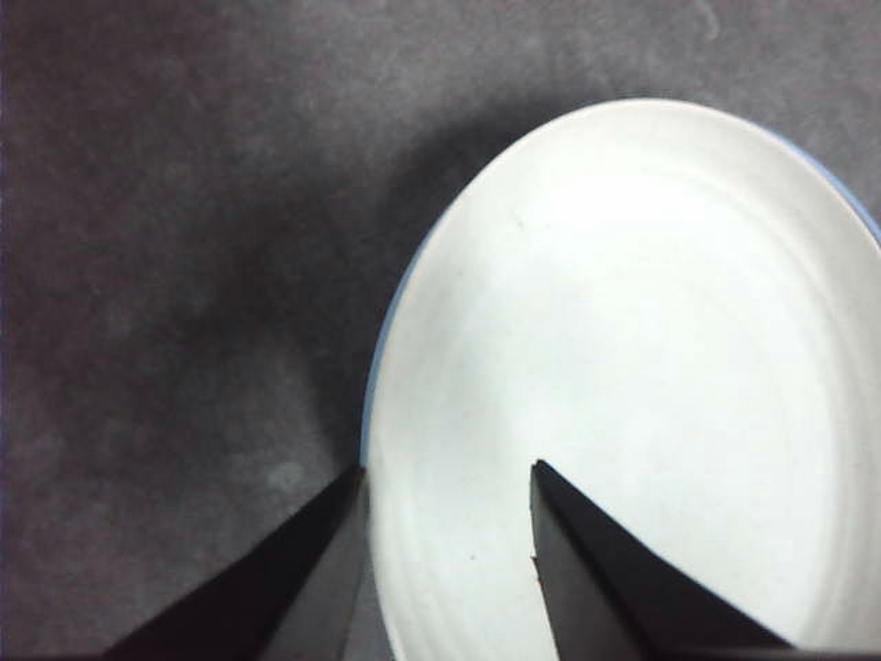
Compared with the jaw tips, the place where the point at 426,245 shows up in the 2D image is higher.
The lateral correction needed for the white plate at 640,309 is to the right.
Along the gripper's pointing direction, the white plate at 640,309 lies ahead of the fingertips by 0.08 meters.
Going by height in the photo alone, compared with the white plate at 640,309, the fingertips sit lower.
